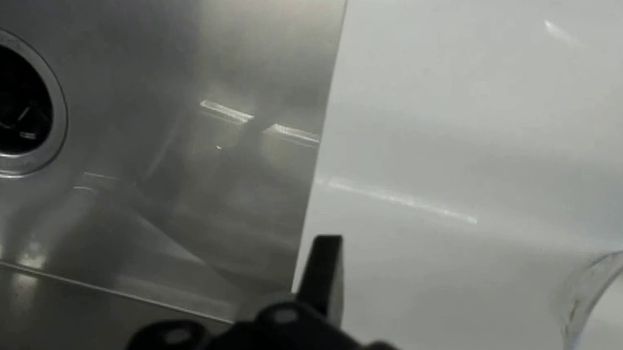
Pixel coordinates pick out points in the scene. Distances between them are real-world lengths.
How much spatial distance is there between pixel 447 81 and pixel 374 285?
0.101 meters

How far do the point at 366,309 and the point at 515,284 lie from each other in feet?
0.232

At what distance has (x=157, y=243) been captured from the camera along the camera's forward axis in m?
0.507

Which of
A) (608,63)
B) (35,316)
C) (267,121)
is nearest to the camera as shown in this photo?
(608,63)

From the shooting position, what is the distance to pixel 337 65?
9.81 inches

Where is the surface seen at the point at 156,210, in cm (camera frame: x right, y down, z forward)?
(-12.2, 2.9, 49.9)

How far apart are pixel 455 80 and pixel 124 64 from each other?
0.301m

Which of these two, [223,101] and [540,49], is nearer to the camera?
[540,49]

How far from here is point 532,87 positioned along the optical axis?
0.234 meters

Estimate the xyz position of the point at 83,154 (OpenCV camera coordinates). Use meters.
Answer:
(-0.176, -0.015, 0.499)

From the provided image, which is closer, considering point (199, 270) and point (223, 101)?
point (223, 101)

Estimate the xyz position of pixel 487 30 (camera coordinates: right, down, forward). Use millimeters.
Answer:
(69, -57, 232)

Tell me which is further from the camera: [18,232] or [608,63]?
[18,232]

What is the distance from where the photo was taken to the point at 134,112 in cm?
47.7

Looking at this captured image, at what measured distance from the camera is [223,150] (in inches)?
18.49

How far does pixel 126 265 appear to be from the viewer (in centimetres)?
52.0

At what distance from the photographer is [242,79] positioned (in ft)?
1.473

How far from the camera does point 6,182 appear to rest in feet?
1.719

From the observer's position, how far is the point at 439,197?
25.7cm

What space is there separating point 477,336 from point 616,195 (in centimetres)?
9.2

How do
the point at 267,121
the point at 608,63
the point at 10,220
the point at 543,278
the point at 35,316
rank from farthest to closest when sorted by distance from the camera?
the point at 10,220 > the point at 35,316 > the point at 267,121 > the point at 543,278 > the point at 608,63

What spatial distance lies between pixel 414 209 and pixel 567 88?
8.2cm

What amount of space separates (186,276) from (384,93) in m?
0.317
